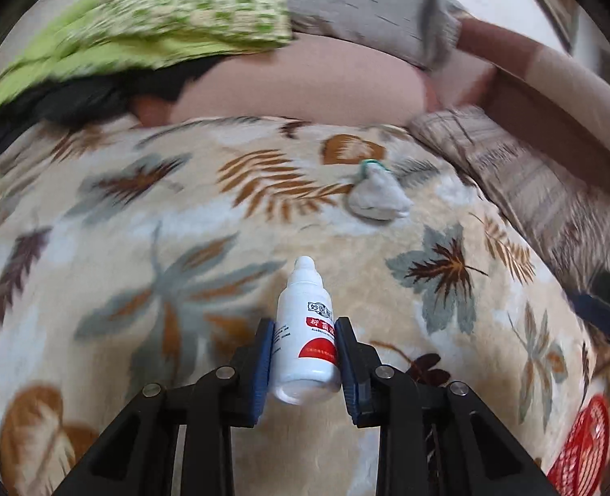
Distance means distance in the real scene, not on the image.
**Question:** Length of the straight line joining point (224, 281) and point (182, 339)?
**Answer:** roughly 5.4cm

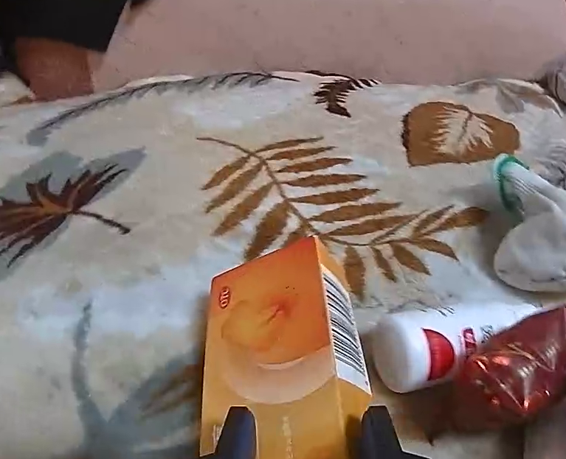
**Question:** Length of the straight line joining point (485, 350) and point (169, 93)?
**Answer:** roughly 33.2cm

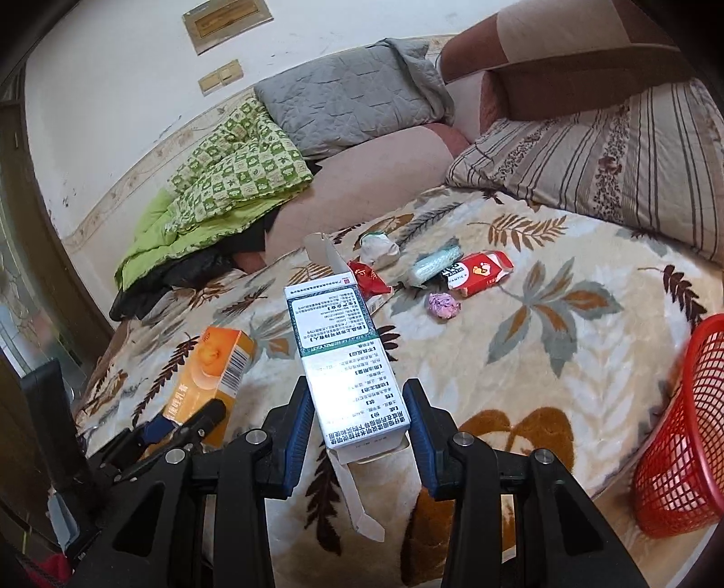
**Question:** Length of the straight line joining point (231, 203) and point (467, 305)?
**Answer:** roughly 64.7cm

